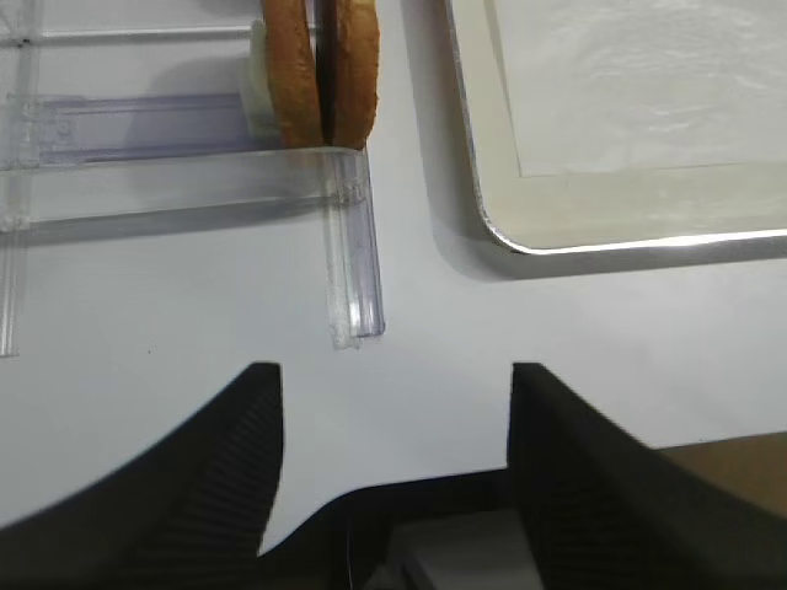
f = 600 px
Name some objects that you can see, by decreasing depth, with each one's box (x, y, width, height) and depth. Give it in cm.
- white paper sheet: [496, 0, 291, 176], 35.5 cm
- metal tray: [446, 0, 341, 254], 33.0 cm
- clear acrylic rack: [0, 0, 385, 356], 32.6 cm
- brown bread slice: [262, 0, 63, 149], 24.1 cm
- brown bread slice: [320, 0, 60, 150], 23.8 cm

